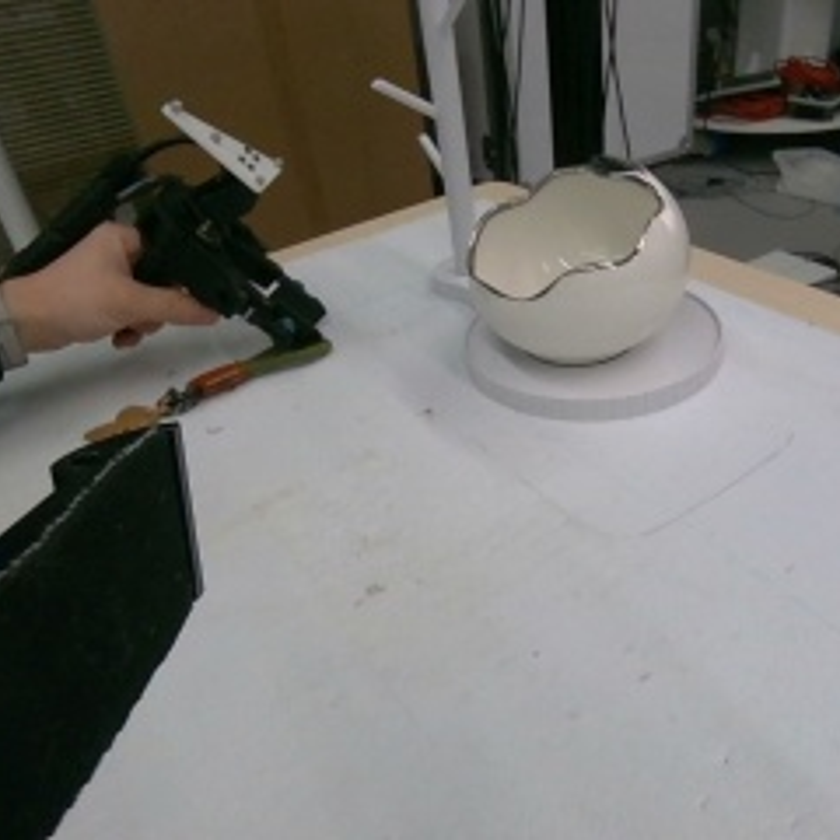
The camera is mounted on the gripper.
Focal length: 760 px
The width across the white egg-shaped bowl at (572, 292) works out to 12.4 centimetres.
